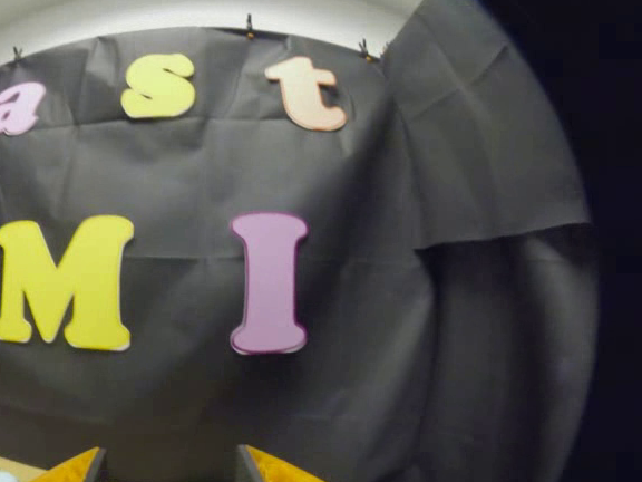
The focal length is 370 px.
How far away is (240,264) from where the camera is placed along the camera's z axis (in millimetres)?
710

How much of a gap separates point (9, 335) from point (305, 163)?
2.638ft

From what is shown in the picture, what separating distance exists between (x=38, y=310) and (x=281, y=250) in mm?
541

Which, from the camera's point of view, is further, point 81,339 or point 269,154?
point 269,154

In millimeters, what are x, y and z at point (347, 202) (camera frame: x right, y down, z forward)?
(63, -99, 833)

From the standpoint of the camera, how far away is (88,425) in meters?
0.558

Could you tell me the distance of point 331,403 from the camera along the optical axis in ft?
2.400

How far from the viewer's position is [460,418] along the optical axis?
776 mm

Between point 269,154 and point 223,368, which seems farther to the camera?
point 269,154

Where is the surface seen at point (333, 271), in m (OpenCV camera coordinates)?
(0.027, 0.071, 0.787)

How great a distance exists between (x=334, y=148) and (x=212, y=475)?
88.0cm

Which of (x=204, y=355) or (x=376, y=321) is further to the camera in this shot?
(x=376, y=321)

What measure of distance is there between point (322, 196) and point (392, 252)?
22.1 centimetres

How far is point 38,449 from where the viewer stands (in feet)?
1.703

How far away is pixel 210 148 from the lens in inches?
30.31

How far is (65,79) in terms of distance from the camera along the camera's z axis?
29.38 inches

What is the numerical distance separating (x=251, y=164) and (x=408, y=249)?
42.6 cm

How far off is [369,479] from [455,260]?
64.8cm

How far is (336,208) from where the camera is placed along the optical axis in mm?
813

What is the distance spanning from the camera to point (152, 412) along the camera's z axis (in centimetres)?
60.1

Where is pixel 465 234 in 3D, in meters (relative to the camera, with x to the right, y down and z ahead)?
(0.367, -0.041, 0.872)
